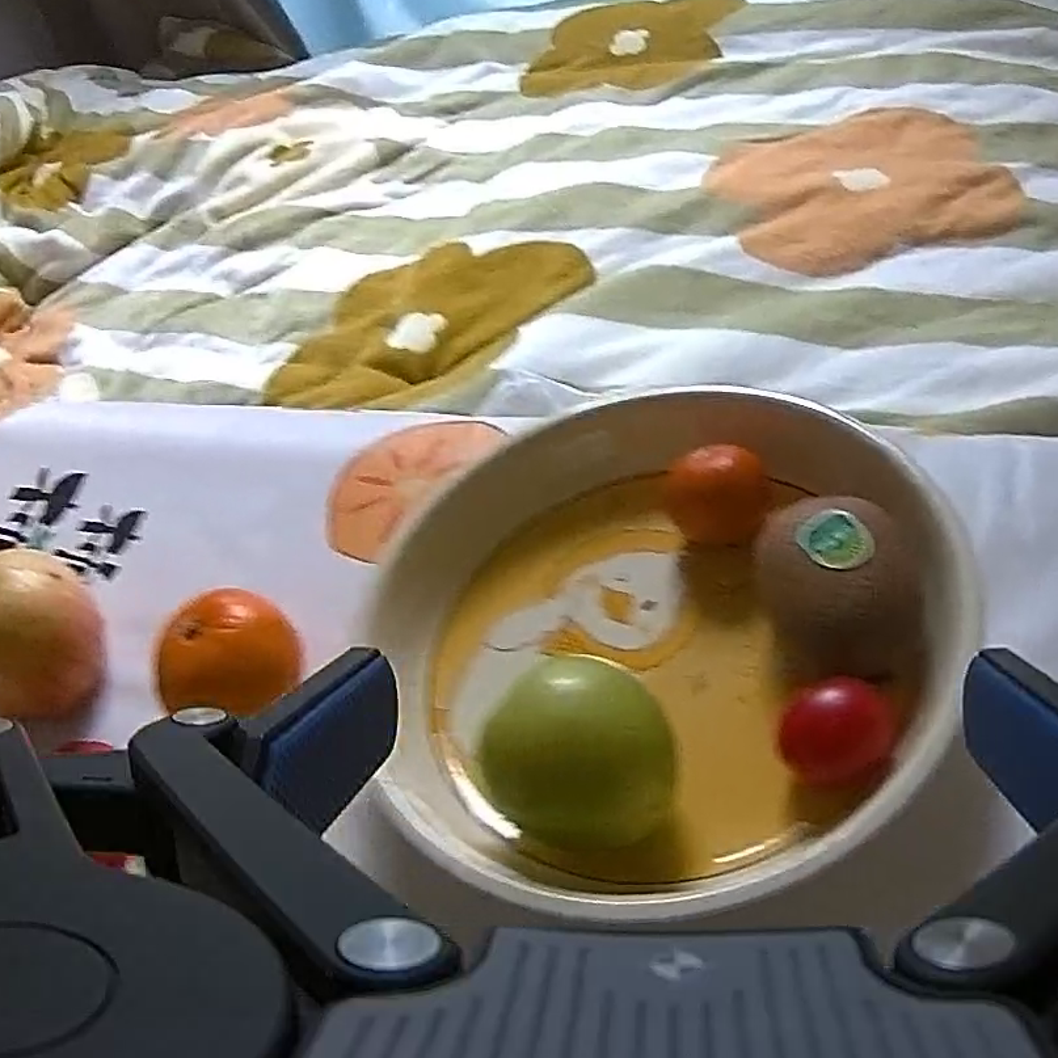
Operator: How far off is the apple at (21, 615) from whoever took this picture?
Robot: 32.1 cm
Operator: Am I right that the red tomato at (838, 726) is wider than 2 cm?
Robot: yes
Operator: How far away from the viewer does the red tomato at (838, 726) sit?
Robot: 26.3 cm
